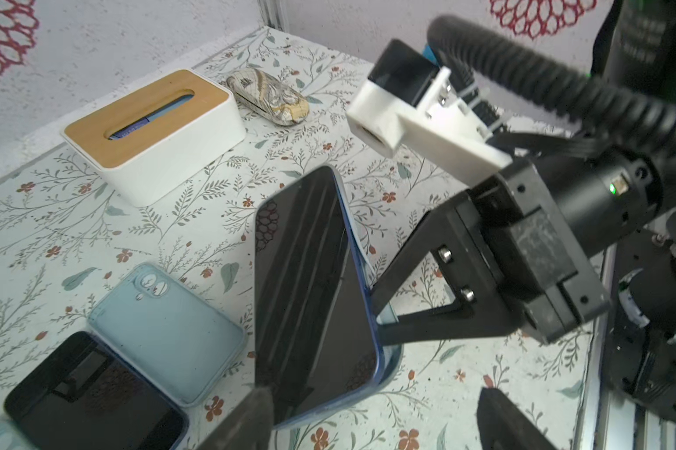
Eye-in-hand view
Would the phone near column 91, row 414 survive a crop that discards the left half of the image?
no
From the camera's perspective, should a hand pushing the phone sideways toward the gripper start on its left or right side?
left
